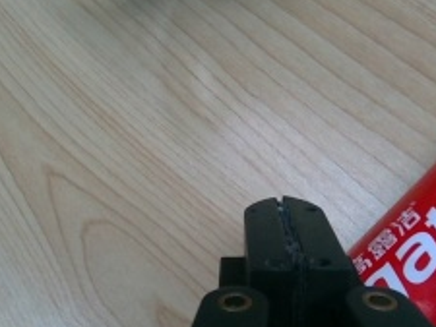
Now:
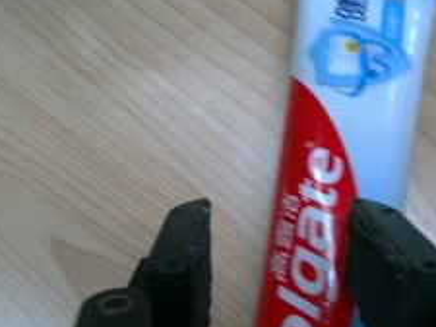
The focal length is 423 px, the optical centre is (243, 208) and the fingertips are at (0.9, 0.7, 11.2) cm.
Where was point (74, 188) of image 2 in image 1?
[184, 247]
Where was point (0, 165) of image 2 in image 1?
[105, 213]
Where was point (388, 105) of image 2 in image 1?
out of view
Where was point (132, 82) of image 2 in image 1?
[256, 131]
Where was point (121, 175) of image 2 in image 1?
[238, 235]
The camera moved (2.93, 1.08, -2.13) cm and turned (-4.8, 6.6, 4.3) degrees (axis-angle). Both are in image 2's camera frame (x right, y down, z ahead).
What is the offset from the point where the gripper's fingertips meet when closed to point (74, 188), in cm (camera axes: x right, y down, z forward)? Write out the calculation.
Same point in image 1: (184, 247)
Lens distortion: small
Corrected for the turn = (184, 247) rotated by (4.8, -6.6, -4.3) degrees = (136, 218)
Parallax in x = 136 - 74 = 62 px
Pixels from centre = 136 - 243 = -107 px
Depth = (focal length * move right - pixels from centre * move ahead) / parallax = (423 * 2.93 - (-107) * (-2.13)) / 62 = (1239.39 - 227.91) / 62 = 1011.48 / 62 = 16.3 cm
Right of the camera = (x - centre x) * depth / focal length = (74 - 243) * 16.3 / 423 = -6.5 cm
Down from the camera = (y - centre y) * depth / focal length = (188 - 208) * 16.3 / 423 = -0.8 cm
Offset = (right, down, depth) - fingertips = (-6.5, -0.8, 16.3) - (0.9, 0.7, 11.2) = (-7.4, -1.5, 5.1) cm
If I closed now, would that point be between the fingertips? no
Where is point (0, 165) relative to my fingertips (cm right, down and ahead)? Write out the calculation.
Same point in image 1: (105, 213)
Lens distortion: small
Corrected for the turn = (105, 213) rotated by (4.8, -6.6, -4.3) degrees = (48, 190)
Parallax in x = 48 - 0 = 48 px
Pixels from centre = 48 - 243 = -195 px
Depth = (focal length * move right - pixels from centre * move ahead) / parallax = (423 * 2.93 - (-195) * (-2.13)) / 48 = (1239.39 - 415.35) / 48 = 824.04 / 48 = 17.2 cm
Right of the camera = (x - centre x) * depth / focal length = (0 - 243) * 17.2 / 423 = -9.9 cm
Down from the camera = (y - centre y) * depth / focal length = (165 - 208) * 17.2 / 423 = -1.7 cm
Offset = (right, down, depth) - fingertips = (-9.9, -1.7, 17.2) - (0.9, 0.7, 11.2) = (-10.8, -2.4, 6.0) cm
If I closed now, would that point be between the fingertips? no
